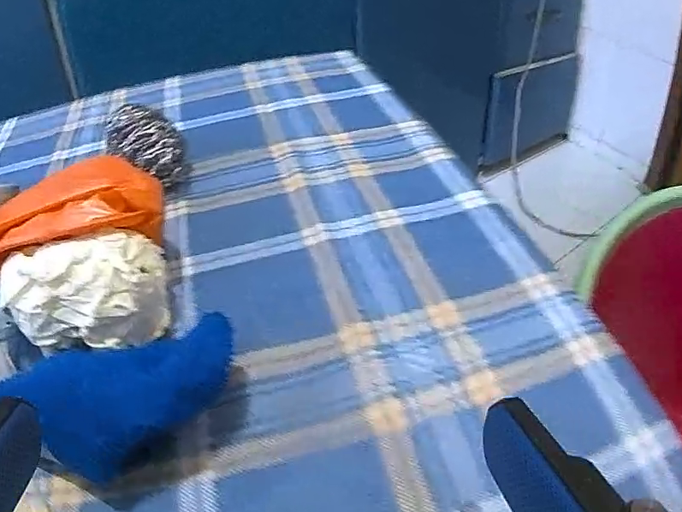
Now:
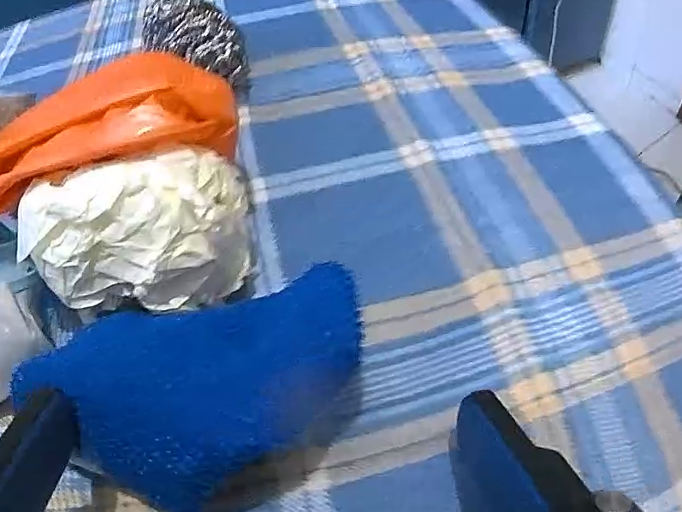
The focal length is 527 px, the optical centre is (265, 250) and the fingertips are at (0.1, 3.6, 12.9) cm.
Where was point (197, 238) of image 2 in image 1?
[124, 295]
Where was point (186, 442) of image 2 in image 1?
[107, 443]
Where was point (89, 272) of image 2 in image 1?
[48, 318]
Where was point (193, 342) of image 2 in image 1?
[115, 370]
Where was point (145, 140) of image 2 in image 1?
[91, 225]
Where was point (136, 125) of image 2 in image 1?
[85, 214]
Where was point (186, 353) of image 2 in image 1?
[109, 371]
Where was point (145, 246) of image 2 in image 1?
[87, 299]
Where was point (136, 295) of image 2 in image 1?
[81, 336]
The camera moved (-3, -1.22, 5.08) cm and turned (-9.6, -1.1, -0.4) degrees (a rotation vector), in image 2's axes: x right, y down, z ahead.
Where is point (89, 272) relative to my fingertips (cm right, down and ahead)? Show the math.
In image 1: (48, 318)
Lens distortion: too large to triangulate
Estimated depth ≈ 13.2 cm
Right of the camera ≈ -4.6 cm
Down from the camera ≈ 0.6 cm
Offset = (right, down, depth) - fingertips = (-4.6, 0.6, 13.2) - (0.1, 3.6, 12.9) = (-4.7, -3.0, 0.3) cm
Between the fingers? no
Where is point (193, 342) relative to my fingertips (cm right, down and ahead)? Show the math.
In image 1: (115, 370)
Lens distortion: too large to triangulate
Estimated depth ≈ 12.0 cm
Right of the camera = (x - centre x) · depth / focal length = (193 - 265) · 12.0 / 527 = -1.6 cm
Down from the camera = (y - centre y) · depth / focal length = (342 - 250) · 12.0 / 527 = 2.1 cm
Offset = (right, down, depth) - fingertips = (-1.6, 2.1, 12.0) - (0.1, 3.6, 12.9) = (-1.7, -1.5, -0.9) cm
Between the fingers? maybe
